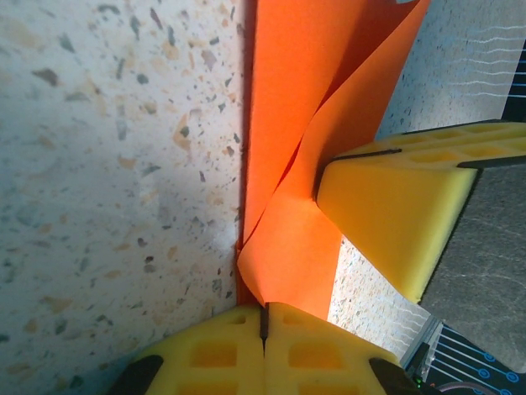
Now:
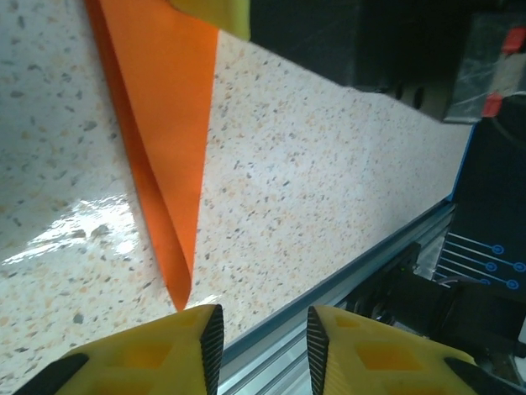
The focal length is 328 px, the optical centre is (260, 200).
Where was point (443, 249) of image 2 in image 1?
[436, 350]
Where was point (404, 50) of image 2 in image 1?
out of view
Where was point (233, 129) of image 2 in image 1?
hidden
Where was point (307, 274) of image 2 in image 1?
out of view
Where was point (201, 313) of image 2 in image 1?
on the gripper
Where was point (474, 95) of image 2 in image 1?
moved
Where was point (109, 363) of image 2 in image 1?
on the gripper
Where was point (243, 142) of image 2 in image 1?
hidden
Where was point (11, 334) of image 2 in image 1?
out of view
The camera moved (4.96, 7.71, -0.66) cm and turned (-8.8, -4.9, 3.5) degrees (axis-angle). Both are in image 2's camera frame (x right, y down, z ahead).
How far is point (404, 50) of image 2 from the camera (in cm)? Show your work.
Same point in image 1: out of view, so can't triangulate
Depth by eye ≈ 9.6 cm
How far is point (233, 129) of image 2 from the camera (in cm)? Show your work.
Same point in image 1: hidden, so can't triangulate
Depth by eye ≈ 15.2 cm
